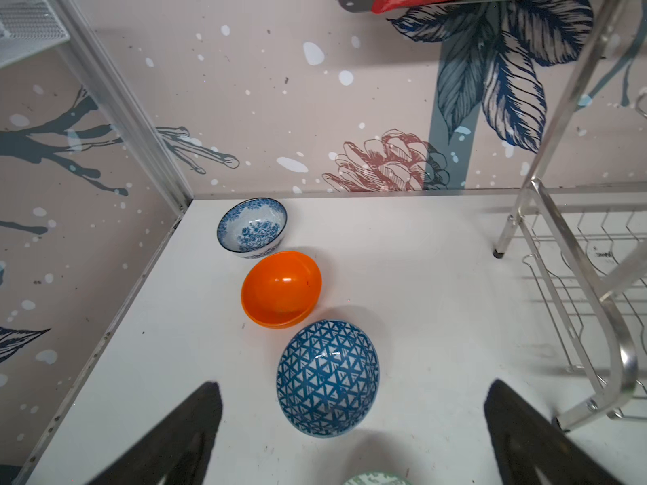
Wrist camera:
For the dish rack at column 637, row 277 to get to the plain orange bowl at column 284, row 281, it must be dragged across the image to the left.
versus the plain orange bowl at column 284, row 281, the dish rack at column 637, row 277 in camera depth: closer
